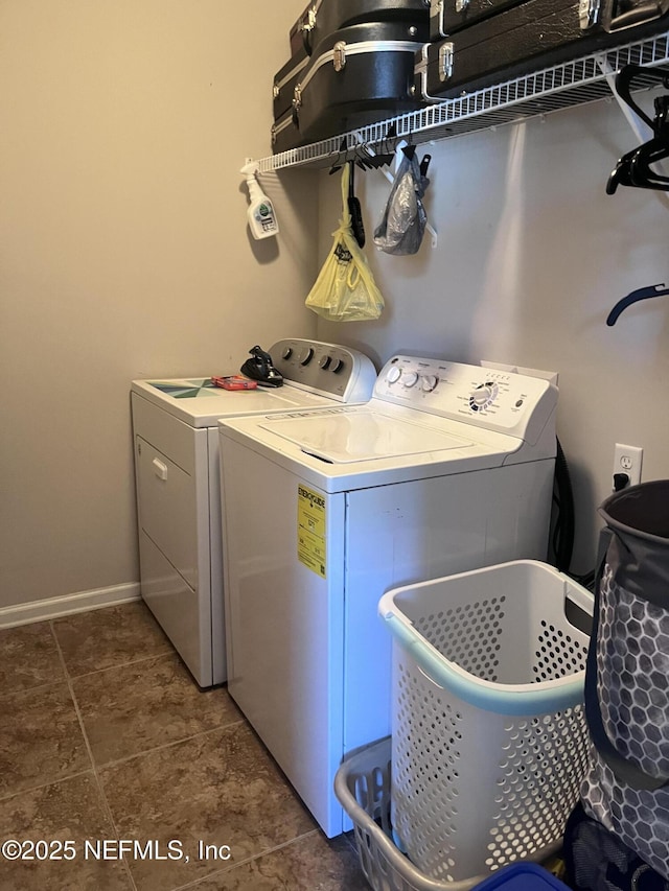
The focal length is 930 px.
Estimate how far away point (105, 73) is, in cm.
300.9
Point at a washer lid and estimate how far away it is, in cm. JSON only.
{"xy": [361, 436], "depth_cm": 240.4}
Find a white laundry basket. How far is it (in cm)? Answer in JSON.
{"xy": [485, 713], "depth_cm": 184.0}
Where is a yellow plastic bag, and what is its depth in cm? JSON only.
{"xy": [345, 275], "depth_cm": 298.9}
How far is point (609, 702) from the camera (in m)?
1.64
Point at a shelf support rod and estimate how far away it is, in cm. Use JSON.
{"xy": [621, 102], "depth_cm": 194.9}
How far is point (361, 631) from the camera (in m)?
2.14
